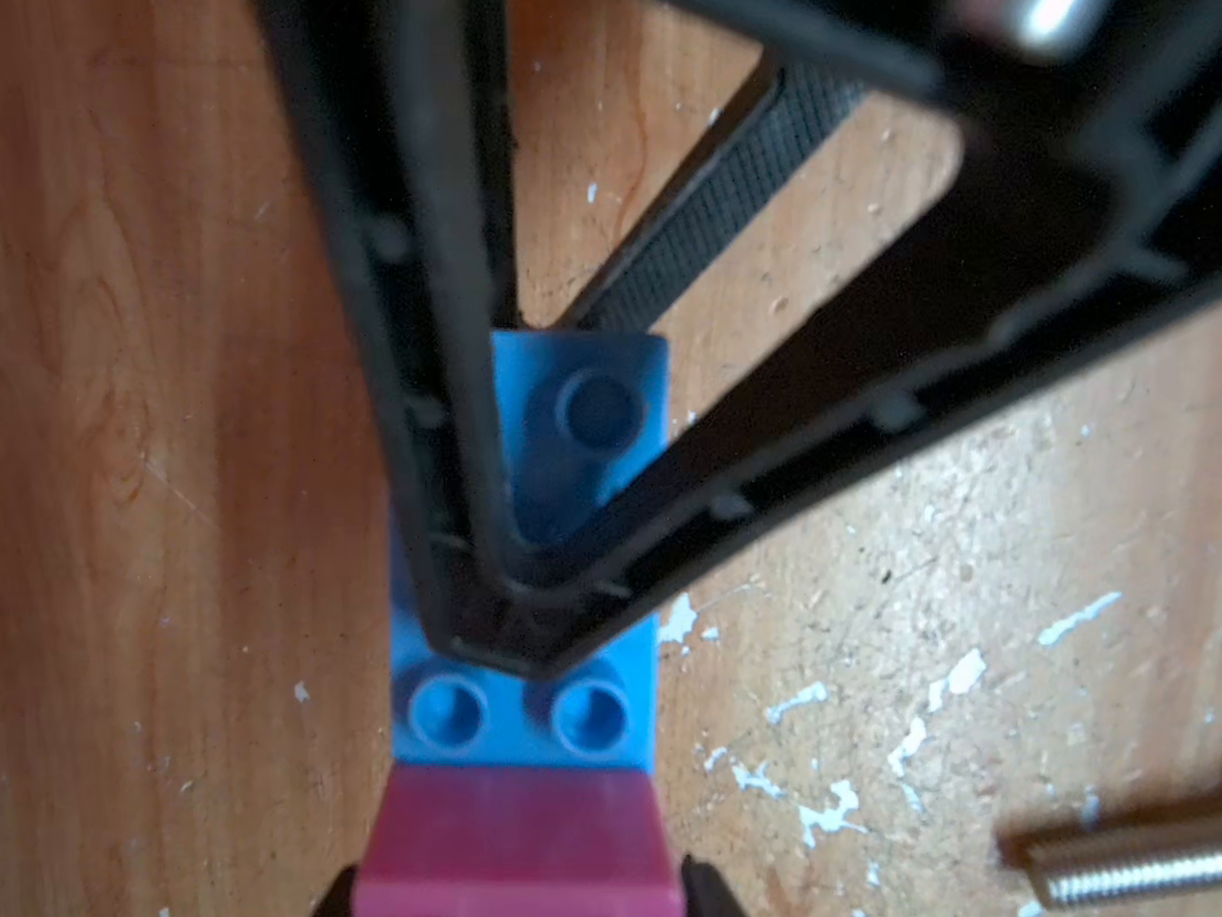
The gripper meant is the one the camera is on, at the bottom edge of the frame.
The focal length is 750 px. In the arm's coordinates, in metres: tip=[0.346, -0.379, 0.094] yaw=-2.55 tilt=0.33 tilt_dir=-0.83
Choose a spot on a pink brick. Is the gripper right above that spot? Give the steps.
Pink brick: pixel (514, 885)
Going straight down, the gripper lands at: (516, 900)
Error right in the image ~ 0.002 m
Error up in the image ~ 0.017 m
Image right, in the arm's axes = (cos(yaw), sin(yaw)) = (cos(-2.55), sin(-2.55)) = (-0.830, -0.558)
Image up, in the arm's axes = (-sin(yaw), cos(yaw)) = (0.558, -0.830)
Move = error right * image right + error up * image up = 0.002 * (-0.830, -0.558) + 0.017 * (0.558, -0.830) = (0.008, -0.015) m
Target = tip + move = (0.346, -0.379) + (0.008, -0.015) = (0.354, -0.394) m
Length of the move = sqrt(0.008**2 + (-0.015)**2) = 0.017 m
Lined up (within 0.02 m)? 0.017 < 0.02, so yes
